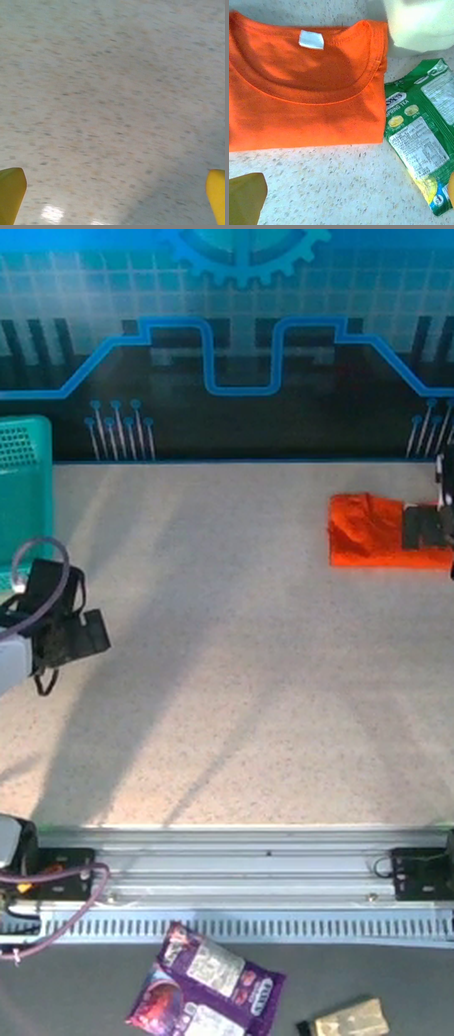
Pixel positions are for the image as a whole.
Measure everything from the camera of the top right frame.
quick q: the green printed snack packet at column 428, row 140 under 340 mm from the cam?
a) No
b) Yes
b)
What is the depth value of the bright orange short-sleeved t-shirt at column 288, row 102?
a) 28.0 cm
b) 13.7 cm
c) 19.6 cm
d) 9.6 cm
c)
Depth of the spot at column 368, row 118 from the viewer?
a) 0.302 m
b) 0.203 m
b)
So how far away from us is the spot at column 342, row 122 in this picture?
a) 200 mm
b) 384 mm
a)
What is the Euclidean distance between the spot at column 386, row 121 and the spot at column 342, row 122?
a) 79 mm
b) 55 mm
b)
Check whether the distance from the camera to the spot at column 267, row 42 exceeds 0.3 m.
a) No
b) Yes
a)
